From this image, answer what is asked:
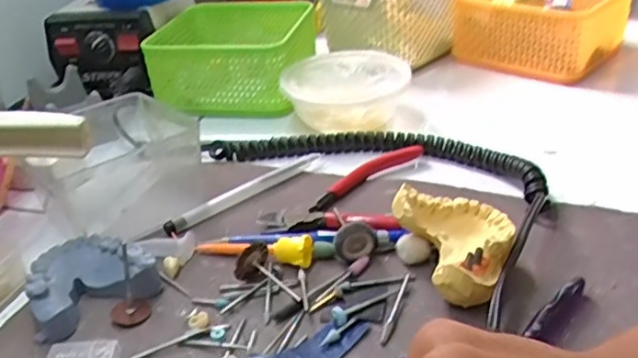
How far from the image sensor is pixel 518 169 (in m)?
0.423

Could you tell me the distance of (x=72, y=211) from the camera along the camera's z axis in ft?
1.393

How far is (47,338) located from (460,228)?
0.747 ft

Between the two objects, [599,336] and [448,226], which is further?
[448,226]

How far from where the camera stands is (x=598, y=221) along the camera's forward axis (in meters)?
0.382

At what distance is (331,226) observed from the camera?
15.36 inches

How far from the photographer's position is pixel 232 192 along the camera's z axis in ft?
1.396

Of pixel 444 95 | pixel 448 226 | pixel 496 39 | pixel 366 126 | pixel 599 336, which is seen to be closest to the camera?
pixel 599 336

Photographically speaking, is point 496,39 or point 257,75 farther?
point 496,39

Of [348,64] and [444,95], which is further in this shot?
[444,95]

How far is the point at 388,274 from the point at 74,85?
1.215 feet

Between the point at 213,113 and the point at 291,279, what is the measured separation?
0.793ft

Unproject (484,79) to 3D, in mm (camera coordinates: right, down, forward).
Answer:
(163, -98, 619)

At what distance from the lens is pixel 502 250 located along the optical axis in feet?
1.063

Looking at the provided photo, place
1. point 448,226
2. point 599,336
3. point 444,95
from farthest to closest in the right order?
point 444,95, point 448,226, point 599,336

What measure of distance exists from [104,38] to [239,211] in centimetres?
24.9

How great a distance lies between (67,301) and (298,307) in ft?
0.406

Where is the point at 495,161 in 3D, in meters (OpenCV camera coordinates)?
(0.122, -0.012, 0.436)

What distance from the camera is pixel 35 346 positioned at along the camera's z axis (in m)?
0.324

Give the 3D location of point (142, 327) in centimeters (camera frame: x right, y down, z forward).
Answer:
(-9.3, 7.8, 33.2)

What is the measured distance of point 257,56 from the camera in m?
0.516

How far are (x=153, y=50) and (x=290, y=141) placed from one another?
0.157m

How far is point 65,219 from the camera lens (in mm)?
426
